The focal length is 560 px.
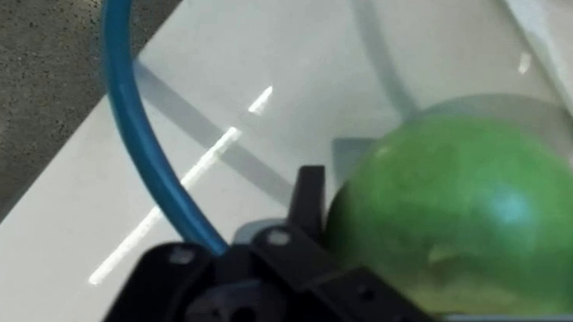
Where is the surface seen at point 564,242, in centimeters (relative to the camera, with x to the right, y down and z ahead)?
(6.2, 1.9, 12.2)

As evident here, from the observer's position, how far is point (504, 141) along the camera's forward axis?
13.4 cm

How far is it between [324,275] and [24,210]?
0.495 ft

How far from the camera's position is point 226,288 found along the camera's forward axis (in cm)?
11.5

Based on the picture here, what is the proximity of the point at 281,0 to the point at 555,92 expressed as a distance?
0.09m

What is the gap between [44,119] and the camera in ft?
4.10

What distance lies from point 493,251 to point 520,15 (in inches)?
2.75

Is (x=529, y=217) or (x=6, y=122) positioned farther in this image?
(x=6, y=122)

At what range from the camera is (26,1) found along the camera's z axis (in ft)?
3.71

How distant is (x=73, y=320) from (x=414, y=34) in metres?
0.18

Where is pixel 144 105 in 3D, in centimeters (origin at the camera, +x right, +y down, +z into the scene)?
(-4.4, -1.8, 18.4)

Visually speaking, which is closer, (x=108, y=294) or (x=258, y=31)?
(x=258, y=31)

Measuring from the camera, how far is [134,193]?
0.21 meters

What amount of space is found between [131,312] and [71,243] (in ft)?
0.43

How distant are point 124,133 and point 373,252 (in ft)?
0.26

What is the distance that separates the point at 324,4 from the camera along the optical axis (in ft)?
0.52

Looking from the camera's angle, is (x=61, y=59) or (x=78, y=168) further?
(x=61, y=59)

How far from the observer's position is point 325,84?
171mm

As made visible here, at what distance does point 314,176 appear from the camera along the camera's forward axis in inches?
5.95

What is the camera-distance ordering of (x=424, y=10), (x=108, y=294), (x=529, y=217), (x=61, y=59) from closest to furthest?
(x=529, y=217), (x=424, y=10), (x=108, y=294), (x=61, y=59)

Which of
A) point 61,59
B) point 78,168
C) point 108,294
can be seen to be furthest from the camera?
point 61,59

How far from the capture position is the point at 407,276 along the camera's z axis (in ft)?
0.42

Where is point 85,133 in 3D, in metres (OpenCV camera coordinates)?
(-0.066, -0.009, 0.197)
